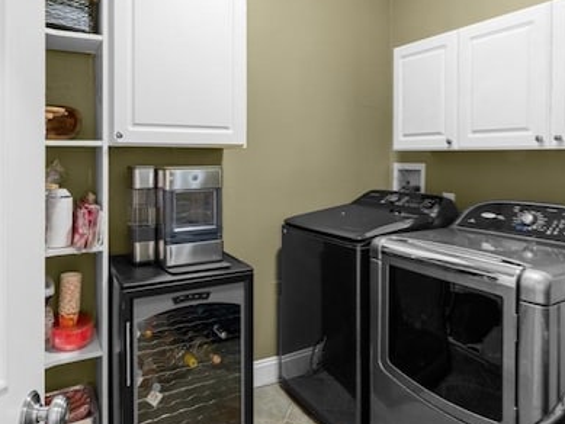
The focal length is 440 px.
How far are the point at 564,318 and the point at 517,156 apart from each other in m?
1.14

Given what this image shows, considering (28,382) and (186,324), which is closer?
(28,382)

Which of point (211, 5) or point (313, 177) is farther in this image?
point (313, 177)

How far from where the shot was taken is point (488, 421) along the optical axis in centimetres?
153

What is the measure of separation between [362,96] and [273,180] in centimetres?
88

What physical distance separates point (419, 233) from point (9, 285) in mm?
1697

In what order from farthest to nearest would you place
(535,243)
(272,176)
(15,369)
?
(272,176) → (535,243) → (15,369)

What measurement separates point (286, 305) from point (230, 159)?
904mm

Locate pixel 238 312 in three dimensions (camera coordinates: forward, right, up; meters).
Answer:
(2.01, -0.19, -0.44)

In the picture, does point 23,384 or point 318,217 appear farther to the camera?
point 318,217

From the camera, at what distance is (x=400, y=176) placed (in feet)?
9.93

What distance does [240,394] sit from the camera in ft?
6.70

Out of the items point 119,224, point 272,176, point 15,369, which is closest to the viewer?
point 15,369

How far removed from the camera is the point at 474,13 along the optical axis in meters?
2.44

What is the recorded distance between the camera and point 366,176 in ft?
9.81

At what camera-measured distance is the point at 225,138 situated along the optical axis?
6.90ft

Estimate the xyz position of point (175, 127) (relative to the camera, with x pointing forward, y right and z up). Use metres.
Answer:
(1.97, -0.49, 0.39)

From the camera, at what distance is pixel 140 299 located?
178 centimetres

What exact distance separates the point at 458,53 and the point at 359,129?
92cm

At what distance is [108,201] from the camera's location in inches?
83.6

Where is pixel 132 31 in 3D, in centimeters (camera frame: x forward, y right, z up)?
(184, -64, 78)

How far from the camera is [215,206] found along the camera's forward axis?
2.06 metres

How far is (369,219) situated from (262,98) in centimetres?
96
